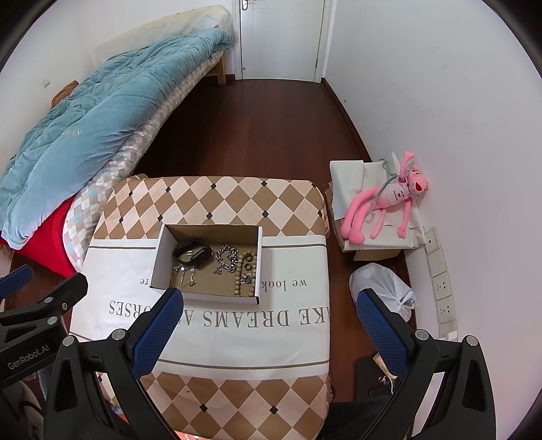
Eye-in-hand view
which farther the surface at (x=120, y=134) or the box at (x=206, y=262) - The surface at (x=120, y=134)
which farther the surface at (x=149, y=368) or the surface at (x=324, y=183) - The surface at (x=324, y=183)
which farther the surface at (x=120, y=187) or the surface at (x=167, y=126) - The surface at (x=167, y=126)
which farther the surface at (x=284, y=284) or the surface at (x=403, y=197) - The surface at (x=403, y=197)
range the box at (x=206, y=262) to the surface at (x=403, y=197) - 28.8 in
